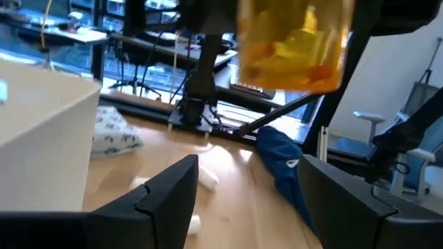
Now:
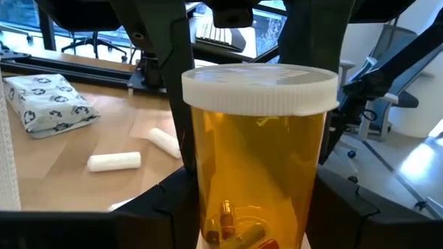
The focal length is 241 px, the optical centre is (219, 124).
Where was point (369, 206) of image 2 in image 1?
on the gripper
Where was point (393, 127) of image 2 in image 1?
[432, 189]
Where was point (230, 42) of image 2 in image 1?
[261, 90]
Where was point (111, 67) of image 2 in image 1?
[153, 104]
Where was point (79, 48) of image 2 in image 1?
[121, 88]
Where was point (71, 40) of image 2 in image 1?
[115, 81]
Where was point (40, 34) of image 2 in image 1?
[89, 75]
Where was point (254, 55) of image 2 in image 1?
[283, 103]
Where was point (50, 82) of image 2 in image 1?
[106, 113]
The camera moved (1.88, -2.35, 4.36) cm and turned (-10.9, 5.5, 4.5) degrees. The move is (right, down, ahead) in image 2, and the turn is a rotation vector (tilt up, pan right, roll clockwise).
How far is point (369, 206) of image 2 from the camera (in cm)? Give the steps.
Same point in image 1: it moves with the camera, so can't triangulate
Depth by eye ≈ 6.0 cm
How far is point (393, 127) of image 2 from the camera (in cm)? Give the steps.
Same point in image 1: (432, 189)
Lens distortion: small
With the camera's turn undone = (432, 189) rotated by (10.9, -5.5, -4.5) degrees = (392, 125)
Parallax in y = 125 − 127 = -2 px, too small to triangulate
Depth by eye ≈ 306.3 cm
